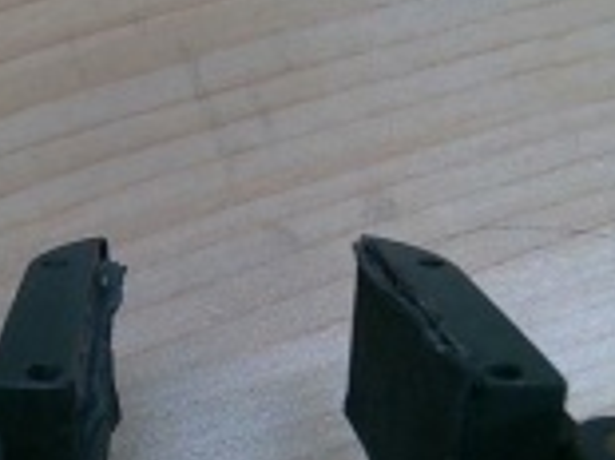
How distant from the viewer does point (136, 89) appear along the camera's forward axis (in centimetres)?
15.0

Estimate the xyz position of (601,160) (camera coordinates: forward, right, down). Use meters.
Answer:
(0.155, 0.047, -0.011)

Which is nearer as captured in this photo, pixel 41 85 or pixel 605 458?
pixel 605 458

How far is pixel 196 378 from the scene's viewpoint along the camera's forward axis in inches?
5.01

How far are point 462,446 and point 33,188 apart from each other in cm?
8.9

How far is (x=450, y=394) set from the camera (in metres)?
0.077

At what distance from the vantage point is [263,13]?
0.161 m

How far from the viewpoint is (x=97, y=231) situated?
136 mm

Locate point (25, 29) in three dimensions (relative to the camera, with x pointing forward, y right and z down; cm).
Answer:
(15.3, -5.2, -3.7)

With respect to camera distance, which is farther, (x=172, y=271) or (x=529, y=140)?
(x=529, y=140)

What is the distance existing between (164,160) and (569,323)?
6.8 centimetres

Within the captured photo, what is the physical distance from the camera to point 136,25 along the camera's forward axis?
0.513 ft

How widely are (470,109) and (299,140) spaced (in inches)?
1.20

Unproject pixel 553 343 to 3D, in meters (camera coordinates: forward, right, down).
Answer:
(0.138, 0.036, 0.017)

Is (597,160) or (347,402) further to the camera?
(597,160)

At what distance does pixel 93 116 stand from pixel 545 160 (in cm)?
7.6

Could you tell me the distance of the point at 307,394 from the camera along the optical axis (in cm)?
12.9

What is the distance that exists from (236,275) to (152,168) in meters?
0.024

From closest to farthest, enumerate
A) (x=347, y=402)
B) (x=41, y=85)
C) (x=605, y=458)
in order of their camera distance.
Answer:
(x=605, y=458)
(x=347, y=402)
(x=41, y=85)

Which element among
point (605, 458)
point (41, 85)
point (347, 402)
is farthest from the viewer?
point (41, 85)

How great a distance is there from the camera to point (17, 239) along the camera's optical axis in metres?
0.133

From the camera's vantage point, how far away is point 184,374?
5.00 inches
